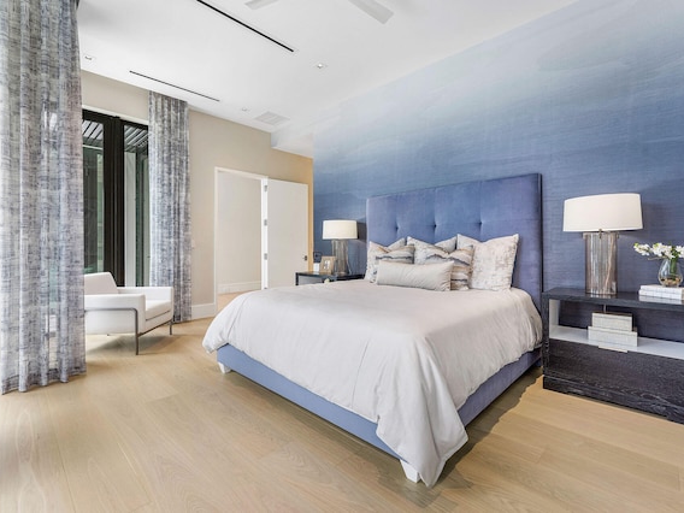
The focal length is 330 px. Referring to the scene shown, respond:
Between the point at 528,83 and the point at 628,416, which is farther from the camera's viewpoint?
the point at 528,83

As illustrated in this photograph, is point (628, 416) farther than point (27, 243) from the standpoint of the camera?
No

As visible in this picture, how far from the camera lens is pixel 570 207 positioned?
243 cm

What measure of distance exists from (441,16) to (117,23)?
2.82 metres

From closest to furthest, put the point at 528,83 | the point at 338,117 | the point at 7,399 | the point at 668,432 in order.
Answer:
the point at 668,432
the point at 7,399
the point at 528,83
the point at 338,117

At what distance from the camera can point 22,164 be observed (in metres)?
2.49

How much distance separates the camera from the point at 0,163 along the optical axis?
2.43m

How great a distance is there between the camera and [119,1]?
2.69 metres

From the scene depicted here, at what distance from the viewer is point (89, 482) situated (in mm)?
1521

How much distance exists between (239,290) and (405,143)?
5.14 metres

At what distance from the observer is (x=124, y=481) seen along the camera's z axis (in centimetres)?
152

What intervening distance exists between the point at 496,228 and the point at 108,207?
14.9 feet

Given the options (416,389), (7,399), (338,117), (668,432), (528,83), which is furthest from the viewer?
(338,117)

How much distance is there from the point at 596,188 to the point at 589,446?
74.8 inches

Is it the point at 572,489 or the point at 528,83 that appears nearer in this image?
the point at 572,489

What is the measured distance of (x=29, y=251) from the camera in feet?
8.33

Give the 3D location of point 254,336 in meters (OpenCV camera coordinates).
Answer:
(-0.60, 0.55, 2.31)

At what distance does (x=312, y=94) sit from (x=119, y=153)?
259cm

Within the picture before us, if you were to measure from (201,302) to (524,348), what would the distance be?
4.33 metres

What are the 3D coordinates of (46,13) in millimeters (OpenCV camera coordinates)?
(-2296, -1886, 2632)

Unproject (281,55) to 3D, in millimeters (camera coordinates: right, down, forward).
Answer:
(-625, -2067, 3447)

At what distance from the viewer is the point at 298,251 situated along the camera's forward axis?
20.3ft

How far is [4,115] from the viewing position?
2415mm
